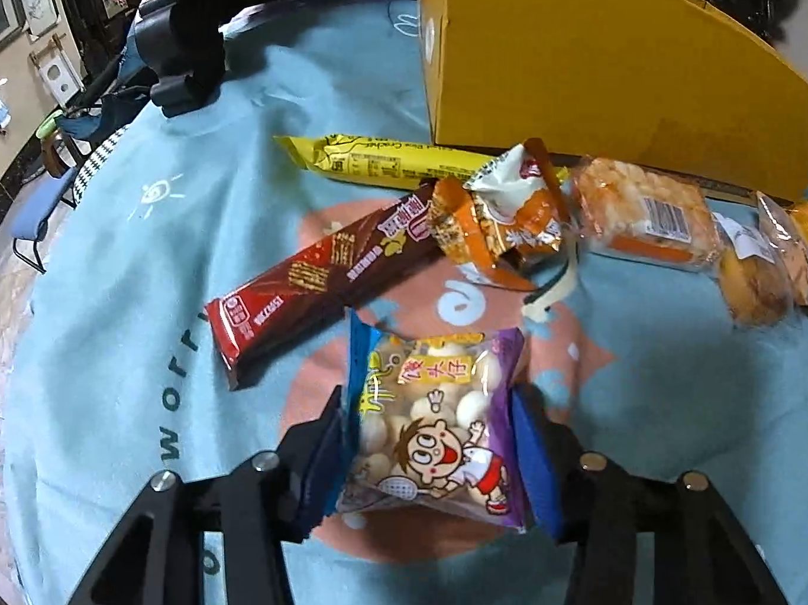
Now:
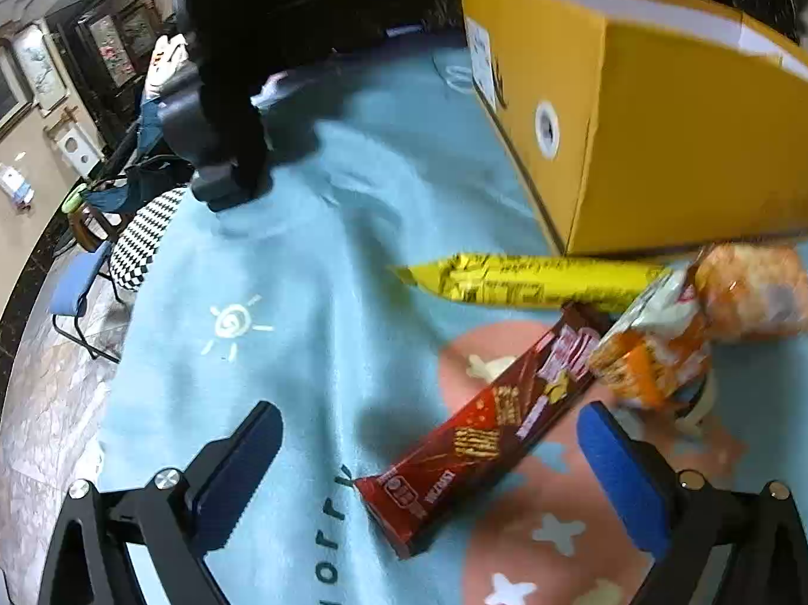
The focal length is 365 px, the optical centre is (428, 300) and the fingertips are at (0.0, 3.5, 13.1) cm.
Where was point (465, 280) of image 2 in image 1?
[335, 153]
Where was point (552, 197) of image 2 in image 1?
[431, 99]
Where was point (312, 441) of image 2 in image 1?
[186, 282]
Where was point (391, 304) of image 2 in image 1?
[278, 177]
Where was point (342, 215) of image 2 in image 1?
[262, 113]
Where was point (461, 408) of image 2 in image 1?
[303, 249]
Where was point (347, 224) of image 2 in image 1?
[262, 119]
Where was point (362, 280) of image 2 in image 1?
[260, 158]
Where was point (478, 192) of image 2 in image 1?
[385, 106]
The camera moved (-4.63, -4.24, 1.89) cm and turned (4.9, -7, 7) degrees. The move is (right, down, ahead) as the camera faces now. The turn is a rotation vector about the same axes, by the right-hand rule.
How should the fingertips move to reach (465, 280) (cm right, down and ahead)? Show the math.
Same point in image 1: (335, 153)
Lens distortion: too large to triangulate
Estimated depth: about 14.8 cm
Right of the camera = (x - centre x) * depth / focal length = (465 - 428) * 14.8 / 365 = 1.5 cm
Down from the camera = (y - centre y) * depth / focal length = (280 - 300) * 14.8 / 365 = -0.8 cm
Offset = (right, down, depth) - fingertips = (1.5, -0.8, 14.8) - (0.0, 3.5, 13.1) = (1.5, -4.3, 1.7) cm
Is that point where the fingertips would close? no
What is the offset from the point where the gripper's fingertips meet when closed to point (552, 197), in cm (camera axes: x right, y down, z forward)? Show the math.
Same point in image 1: (431, 99)
Lens distortion: too large to triangulate
Estimated depth: about 15.8 cm
Right of the camera: about 5.8 cm
Down from the camera: about -4.8 cm
Offset = (right, down, depth) - fingertips = (5.8, -4.8, 15.8) - (0.0, 3.5, 13.1) = (5.8, -8.3, 2.7) cm
Is that point where the fingertips would close? no
